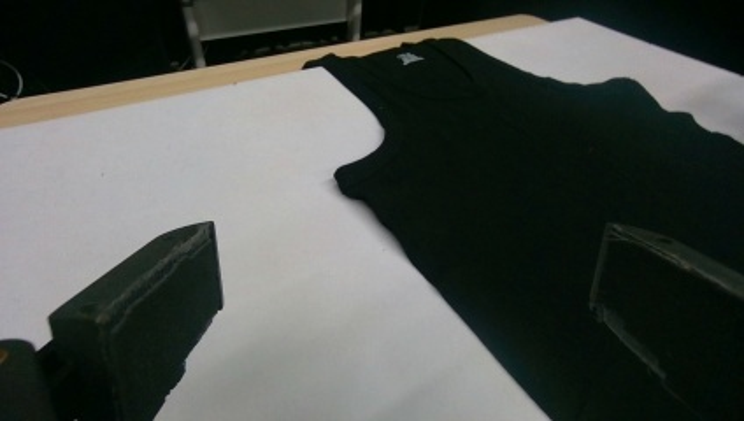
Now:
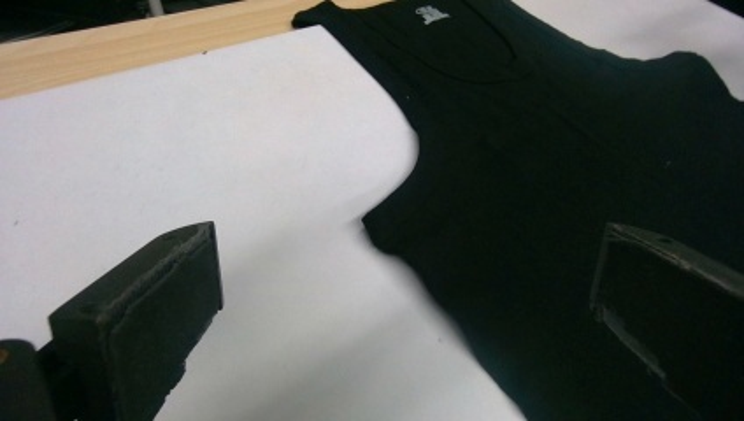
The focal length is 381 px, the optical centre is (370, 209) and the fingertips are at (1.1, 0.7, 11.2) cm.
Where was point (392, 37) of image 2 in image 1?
[375, 73]
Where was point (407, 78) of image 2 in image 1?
[383, 96]
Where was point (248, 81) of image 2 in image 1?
[263, 99]
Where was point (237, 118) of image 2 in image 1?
[253, 120]
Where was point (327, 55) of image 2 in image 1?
[324, 83]
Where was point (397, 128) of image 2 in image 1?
[370, 126]
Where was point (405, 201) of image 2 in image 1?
[368, 165]
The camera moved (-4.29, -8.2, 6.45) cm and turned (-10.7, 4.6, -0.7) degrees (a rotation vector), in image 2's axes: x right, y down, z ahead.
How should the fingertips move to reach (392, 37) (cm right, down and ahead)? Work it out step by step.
In image 1: (375, 73)
Lens distortion: small
Corrected for the turn = (375, 73) rotated by (10.7, -4.6, 0.7) degrees = (346, -15)
Parallax in y = -15 - 37 = -52 px
Pixels from centre = -15 - 209 = -224 px
Depth = (focal length · move down - pixels from centre · move ahead) / parallax = (381 · (-8.2) - (-224) · 6.45) / (-52) = (-3124.2 - (-1444.8)) / (-52) = -1679.4 / (-52) = 32.3 cm
Right of the camera = (x - centre x) · depth / focal length = (392 - 370) · 32.3 / 381 = 1.9 cm
Down from the camera = (y - centre y) · depth / focal length = (37 - 209) · 32.3 / 381 = -14.6 cm
Offset = (right, down, depth) - fingertips = (1.9, -14.6, 32.3) - (1.1, 0.7, 11.2) = (0.8, -15.3, 21.1) cm
Between the fingers? no
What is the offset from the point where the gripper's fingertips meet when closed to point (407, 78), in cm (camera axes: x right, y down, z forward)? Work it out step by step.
In image 1: (383, 96)
Lens distortion: small
Corrected for the turn = (383, 96) rotated by (10.7, -4.6, 0.7) degrees = (354, 13)
Parallax in y = 13 - 78 = -65 px
Pixels from centre = 13 - 209 = -196 px
Depth = (focal length · move down - pixels from centre · move ahead) / parallax = (381 · (-8.2) - (-196) · 6.45) / (-65) = (-3124.2 - (-1264.2)) / (-65) = -1860 / (-65) = 28.6 cm
Right of the camera = (x - centre x) · depth / focal length = (407 - 370) · 28.6 / 381 = 2.8 cm
Down from the camera = (y - centre y) · depth / focal length = (78 - 209) · 28.6 / 381 = -9.8 cm
Offset = (right, down, depth) - fingertips = (2.8, -9.8, 28.6) - (1.1, 0.7, 11.2) = (1.7, -10.5, 17.4) cm
Between the fingers? no
